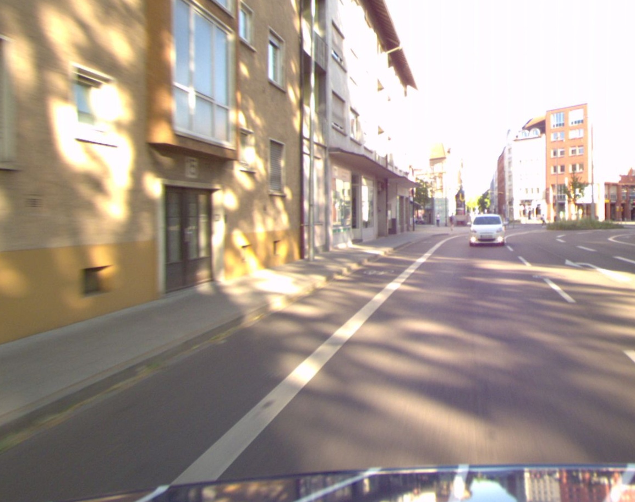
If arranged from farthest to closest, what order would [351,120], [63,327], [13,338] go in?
[351,120]
[63,327]
[13,338]

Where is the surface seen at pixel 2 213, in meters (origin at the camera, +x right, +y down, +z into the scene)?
(-3.32, -0.46, 6.87)

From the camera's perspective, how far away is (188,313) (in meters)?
9.08

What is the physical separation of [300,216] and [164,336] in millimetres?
9068

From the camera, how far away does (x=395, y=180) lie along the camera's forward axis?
110ft

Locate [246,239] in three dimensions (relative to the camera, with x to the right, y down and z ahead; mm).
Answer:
(-1449, -311, 12784)

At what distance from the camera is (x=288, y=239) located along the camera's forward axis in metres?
15.4

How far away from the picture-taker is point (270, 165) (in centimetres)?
1430

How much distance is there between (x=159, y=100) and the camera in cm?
897

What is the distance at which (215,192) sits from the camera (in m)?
11.2

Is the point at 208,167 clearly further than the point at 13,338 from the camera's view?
Yes

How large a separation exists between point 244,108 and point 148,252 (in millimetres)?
4708

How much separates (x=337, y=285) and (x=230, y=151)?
379cm

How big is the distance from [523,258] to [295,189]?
26.3ft

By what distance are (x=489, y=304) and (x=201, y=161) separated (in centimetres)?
605

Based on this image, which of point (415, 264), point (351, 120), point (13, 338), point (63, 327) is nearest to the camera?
point (13, 338)

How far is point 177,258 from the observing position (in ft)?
34.1

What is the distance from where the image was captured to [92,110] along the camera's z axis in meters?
8.38

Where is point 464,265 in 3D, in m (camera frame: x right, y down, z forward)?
(4.68, 0.50, 15.40)

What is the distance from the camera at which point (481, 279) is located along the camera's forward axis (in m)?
12.0

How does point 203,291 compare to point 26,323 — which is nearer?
point 26,323

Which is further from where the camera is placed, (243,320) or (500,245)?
(500,245)

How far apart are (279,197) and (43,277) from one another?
25.1 feet
